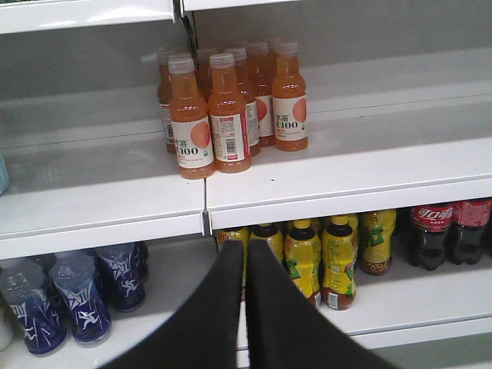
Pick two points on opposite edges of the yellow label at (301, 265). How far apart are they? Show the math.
Actual span ~ 5.7 cm
Opposite edges: (287, 265), (318, 265)
Apparent span = 318 - 287 = 31 px
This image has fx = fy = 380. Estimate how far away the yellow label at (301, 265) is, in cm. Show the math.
Distance from the camera = focal length * actual span / apparent span = 380 * 5.7 / 31 = 69.9 cm
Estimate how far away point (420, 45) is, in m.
0.828
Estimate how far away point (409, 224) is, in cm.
83.2
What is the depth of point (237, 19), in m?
0.780
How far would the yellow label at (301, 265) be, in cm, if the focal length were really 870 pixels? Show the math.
Distance from the camera = focal length * actual span / apparent span = 870 * 5.7 / 31 = 160.0 cm
